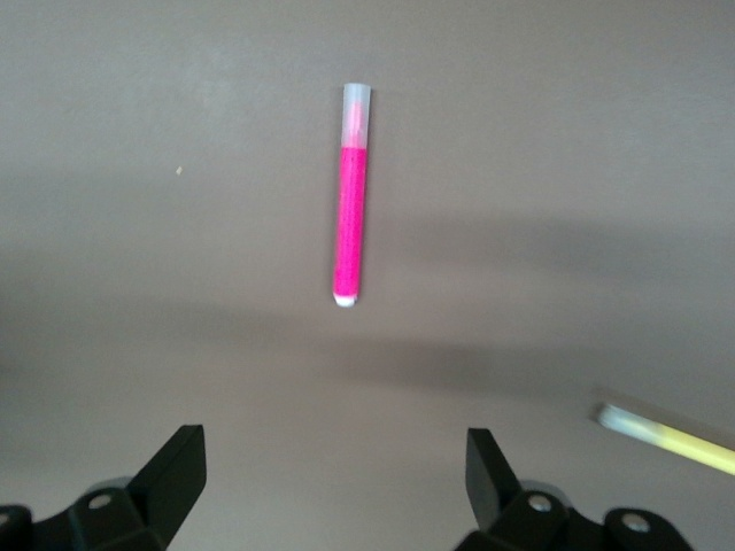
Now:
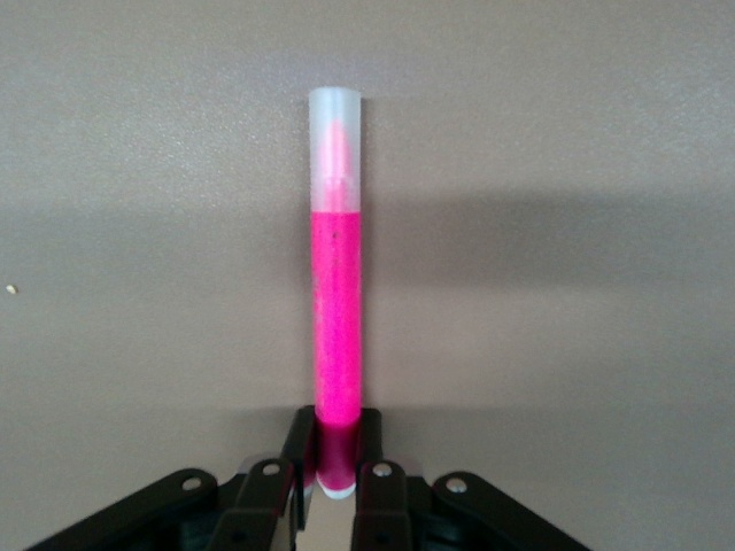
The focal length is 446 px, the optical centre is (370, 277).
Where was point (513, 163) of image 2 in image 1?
[451, 136]
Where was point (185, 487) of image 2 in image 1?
on the gripper
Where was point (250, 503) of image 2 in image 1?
on the gripper
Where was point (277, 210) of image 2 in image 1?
[323, 146]
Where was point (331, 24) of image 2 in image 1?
[364, 51]
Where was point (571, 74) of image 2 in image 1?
[485, 93]
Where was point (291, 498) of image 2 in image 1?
on the gripper
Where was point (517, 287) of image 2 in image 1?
[446, 204]
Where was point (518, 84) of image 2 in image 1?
[458, 95]
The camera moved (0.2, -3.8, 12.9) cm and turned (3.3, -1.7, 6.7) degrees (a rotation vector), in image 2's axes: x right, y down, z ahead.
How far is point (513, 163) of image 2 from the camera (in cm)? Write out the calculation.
Match in image 1: (451, 136)
Lens distortion: small
Corrected for the turn = (451, 136) rotated by (-3.3, 1.7, -6.7) degrees = (448, 154)
Shift in x = 448 − 513 = -65 px
Pixels from centre = 448 − 370 = 78 px
Depth = (focal length × move right − pixels from centre × move ahead) ÷ shift = (446 × 0.2 − 78 × 12.9) ÷ (-65) = (89.2 − 1006.2) ÷ (-65) = -917 ÷ (-65) = 14.1 cm
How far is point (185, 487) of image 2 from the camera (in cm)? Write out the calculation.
Match in image 1: it moves with the camera, so can't triangulate
Depth by eye ≈ 10.8 cm
